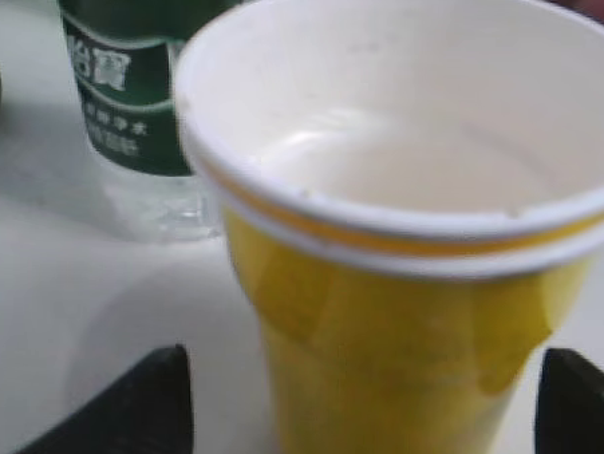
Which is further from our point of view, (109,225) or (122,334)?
(109,225)

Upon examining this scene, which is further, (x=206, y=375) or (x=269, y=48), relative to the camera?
(x=206, y=375)

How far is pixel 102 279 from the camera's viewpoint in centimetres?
17.6

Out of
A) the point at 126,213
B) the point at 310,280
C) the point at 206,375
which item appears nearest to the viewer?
the point at 310,280

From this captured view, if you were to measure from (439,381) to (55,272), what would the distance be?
118 millimetres

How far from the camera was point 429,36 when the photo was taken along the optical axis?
0.123m

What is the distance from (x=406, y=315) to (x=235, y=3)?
0.095 metres

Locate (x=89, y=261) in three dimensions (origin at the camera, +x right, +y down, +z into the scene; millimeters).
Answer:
(-57, 9, 181)

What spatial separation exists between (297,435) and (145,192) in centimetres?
8.5

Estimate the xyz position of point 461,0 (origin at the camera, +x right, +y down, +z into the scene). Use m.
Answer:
(0.030, -0.042, 0.120)

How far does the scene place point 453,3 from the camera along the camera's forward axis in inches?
4.76

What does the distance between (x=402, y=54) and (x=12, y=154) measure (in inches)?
5.88

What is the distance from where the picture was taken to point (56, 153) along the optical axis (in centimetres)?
22.3

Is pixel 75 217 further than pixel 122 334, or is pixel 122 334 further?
pixel 75 217

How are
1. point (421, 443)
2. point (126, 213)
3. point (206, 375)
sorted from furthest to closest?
point (126, 213)
point (206, 375)
point (421, 443)

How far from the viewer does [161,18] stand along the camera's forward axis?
14.8cm

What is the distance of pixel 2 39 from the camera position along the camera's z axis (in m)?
0.295

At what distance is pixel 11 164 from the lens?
21.8 cm

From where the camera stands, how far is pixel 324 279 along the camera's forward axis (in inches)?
3.31

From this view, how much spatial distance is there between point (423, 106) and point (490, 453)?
72 mm

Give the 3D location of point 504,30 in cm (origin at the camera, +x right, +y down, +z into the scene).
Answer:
(3.7, -3.6, 11.9)

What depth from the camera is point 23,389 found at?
0.150m
